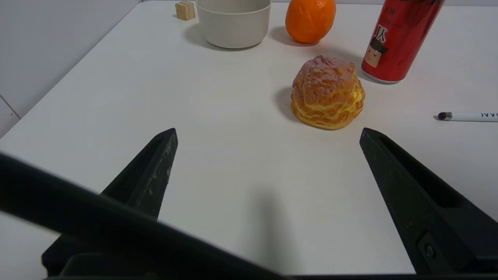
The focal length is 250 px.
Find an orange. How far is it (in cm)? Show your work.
Pixel: (310, 16)
Edges: (285, 21), (333, 21)
Size in the image = 333 - 285 = 48 px
True size ~ 7.0 cm
Depth = focal length * true size / size in the image = 250 * 7.0 / 48 = 36.5 cm
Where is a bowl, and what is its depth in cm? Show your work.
Pixel: (234, 20)
Edges: (199, 24), (268, 24)
Size in the image = 268 - 199 = 69 px
True size ~ 10.3 cm
Depth = focal length * true size / size in the image = 250 * 10.3 / 69 = 37.3 cm
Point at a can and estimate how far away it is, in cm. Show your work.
Pixel: (407, 18)
Edges: (377, 23), (420, 46)
Size in the image = sqrt((420 - 377)**2 + (46 - 23)**2) = 49 px
True size ~ 5.4 cm
Depth = focal length * true size / size in the image = 250 * 5.4 / 49 = 27.6 cm
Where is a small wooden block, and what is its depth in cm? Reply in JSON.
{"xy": [185, 12], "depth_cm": 46.1}
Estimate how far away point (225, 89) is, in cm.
30.5
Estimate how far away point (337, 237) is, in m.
0.178
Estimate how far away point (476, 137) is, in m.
0.249
